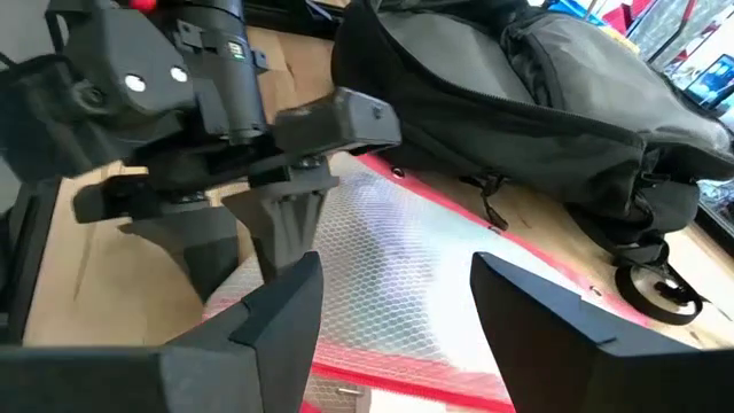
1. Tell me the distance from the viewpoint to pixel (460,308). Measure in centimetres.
Around 21.4 centimetres.
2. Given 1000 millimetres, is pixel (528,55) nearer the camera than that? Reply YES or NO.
YES
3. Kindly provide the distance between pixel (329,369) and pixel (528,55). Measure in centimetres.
It's about 46.3 centimetres.
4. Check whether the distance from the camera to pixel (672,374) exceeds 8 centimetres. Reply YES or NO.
NO
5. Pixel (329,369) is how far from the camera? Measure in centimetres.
That's 16.7 centimetres.
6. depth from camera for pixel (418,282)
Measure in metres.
It's 0.219 metres away.
